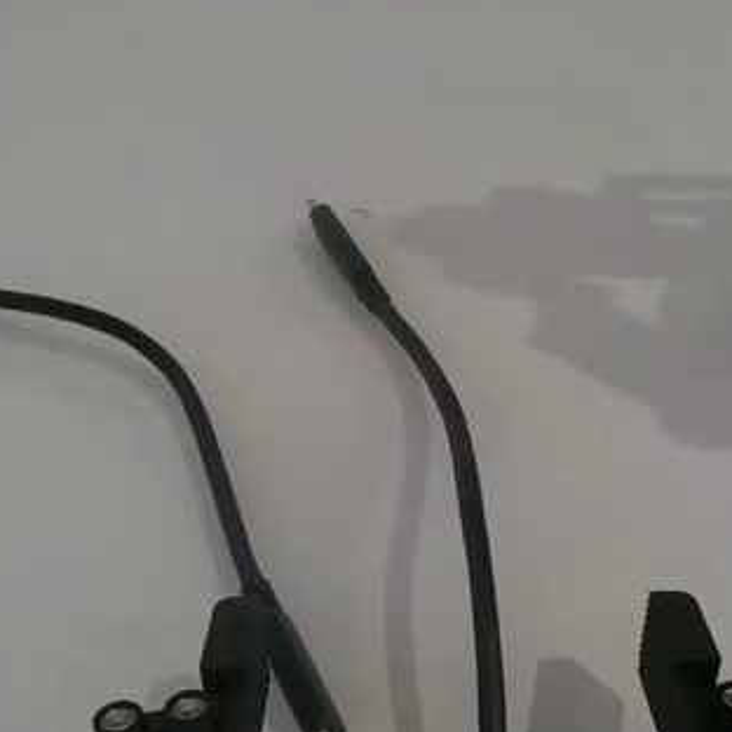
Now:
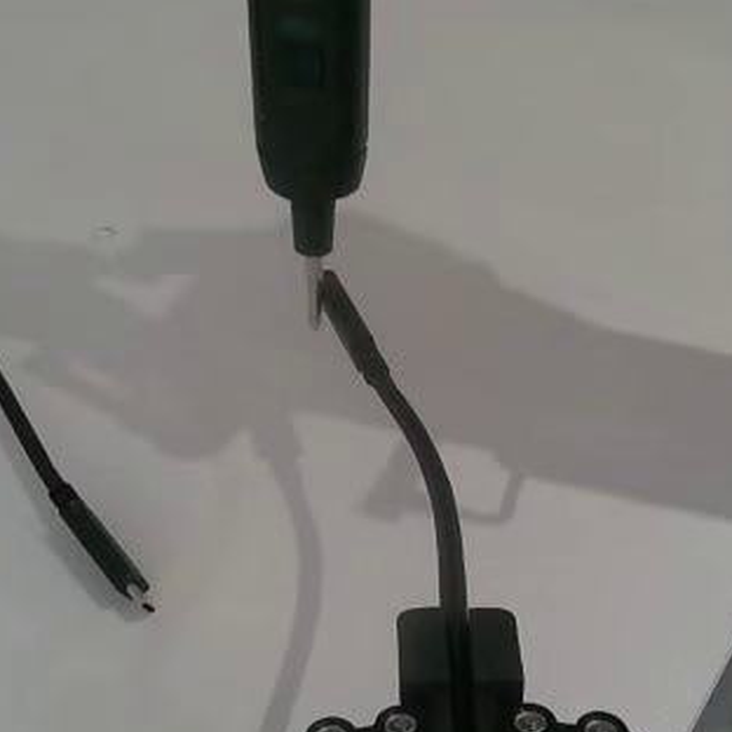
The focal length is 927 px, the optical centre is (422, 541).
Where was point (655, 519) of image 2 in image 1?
out of view
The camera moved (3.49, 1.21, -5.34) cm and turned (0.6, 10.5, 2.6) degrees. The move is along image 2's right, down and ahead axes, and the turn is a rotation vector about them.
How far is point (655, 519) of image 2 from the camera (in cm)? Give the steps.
Same point in image 1: out of view, so can't triangulate
Depth ≈ 27.8 cm
